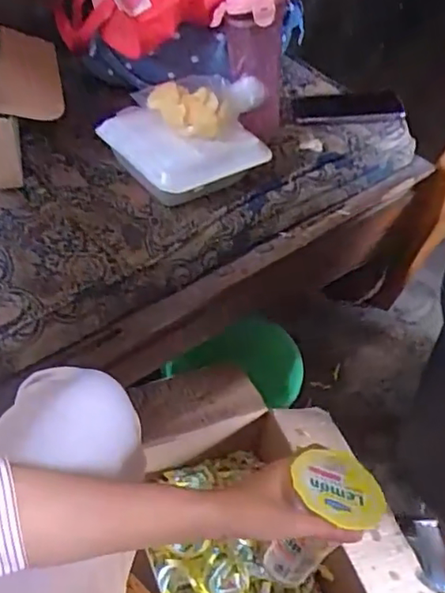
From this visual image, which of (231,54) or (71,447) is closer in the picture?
(71,447)

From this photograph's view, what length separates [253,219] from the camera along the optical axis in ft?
2.676

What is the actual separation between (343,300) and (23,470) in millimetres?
879

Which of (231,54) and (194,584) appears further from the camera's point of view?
(231,54)

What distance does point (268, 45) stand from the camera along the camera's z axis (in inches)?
34.49

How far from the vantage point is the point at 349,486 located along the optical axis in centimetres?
45.4

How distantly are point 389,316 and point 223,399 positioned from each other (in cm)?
46.7

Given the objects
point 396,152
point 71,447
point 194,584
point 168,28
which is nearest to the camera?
point 71,447

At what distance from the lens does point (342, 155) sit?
0.902 metres

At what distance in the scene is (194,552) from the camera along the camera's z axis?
2.514 feet

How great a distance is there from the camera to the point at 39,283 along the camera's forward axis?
2.266 ft

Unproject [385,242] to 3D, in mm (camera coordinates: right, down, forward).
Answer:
(298, -95, 1139)

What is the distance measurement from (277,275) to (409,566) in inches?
17.29

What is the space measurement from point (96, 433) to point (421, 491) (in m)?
0.633

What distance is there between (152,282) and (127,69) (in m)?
0.385

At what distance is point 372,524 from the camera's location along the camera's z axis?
423mm

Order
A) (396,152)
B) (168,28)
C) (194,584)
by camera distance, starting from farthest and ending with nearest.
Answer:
(396,152), (168,28), (194,584)

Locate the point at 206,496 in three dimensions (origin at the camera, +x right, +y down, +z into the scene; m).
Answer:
(-0.011, 0.149, 0.424)

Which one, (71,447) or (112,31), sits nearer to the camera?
(71,447)

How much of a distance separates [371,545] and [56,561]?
18.92 inches

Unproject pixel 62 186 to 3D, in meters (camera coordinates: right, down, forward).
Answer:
(-0.222, -0.151, 0.822)

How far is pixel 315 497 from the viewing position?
0.429m

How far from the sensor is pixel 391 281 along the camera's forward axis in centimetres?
115.8
